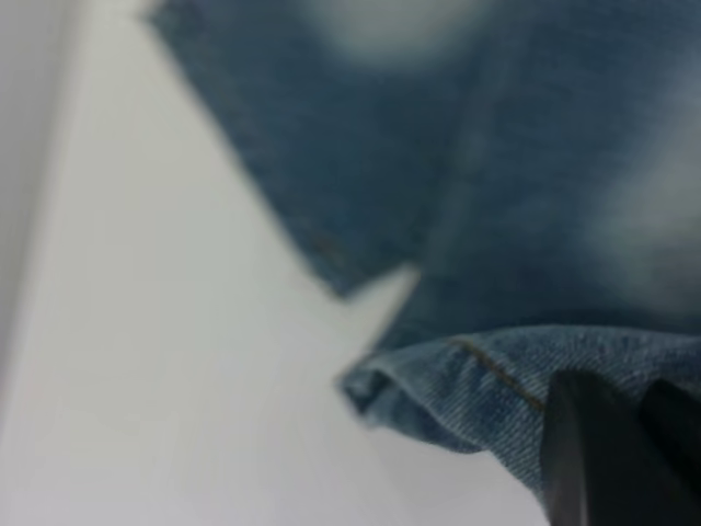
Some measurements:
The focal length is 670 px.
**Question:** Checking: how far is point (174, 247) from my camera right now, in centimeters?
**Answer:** 38 centimeters

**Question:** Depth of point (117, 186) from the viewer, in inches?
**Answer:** 15 inches

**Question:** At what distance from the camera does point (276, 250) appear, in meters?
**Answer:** 0.35 meters

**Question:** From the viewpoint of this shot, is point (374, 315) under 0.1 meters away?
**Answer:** no

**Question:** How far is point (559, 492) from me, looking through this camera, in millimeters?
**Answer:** 110 millimeters

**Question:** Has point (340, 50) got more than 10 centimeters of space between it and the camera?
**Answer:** yes

